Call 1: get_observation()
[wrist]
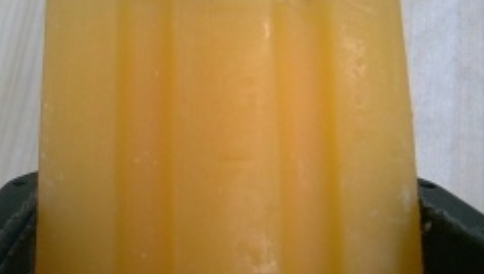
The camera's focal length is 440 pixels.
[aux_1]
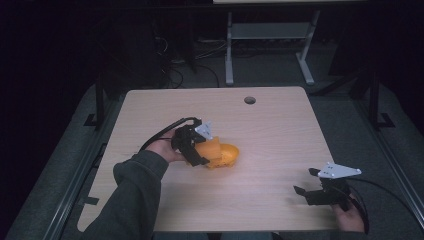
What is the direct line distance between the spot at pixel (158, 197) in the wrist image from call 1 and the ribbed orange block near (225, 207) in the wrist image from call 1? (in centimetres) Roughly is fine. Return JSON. {"answer_cm": 1}
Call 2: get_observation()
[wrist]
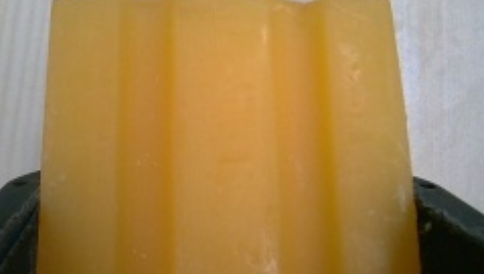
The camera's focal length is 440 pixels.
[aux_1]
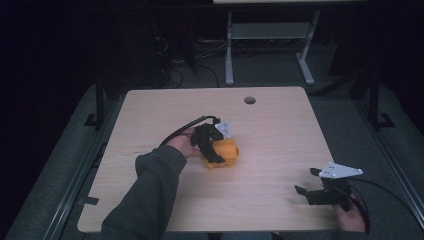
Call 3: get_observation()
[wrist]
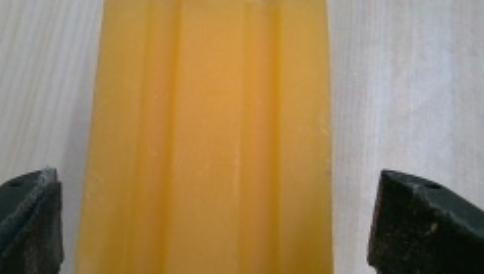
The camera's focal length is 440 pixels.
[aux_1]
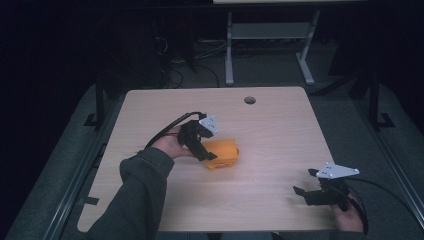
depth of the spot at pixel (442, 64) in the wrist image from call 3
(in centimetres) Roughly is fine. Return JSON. {"answer_cm": 24}
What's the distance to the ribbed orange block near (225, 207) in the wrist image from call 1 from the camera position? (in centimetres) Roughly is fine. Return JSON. {"answer_cm": 7}
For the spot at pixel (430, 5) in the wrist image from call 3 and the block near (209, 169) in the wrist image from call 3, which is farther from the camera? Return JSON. {"answer": "spot at pixel (430, 5) in the wrist image from call 3"}
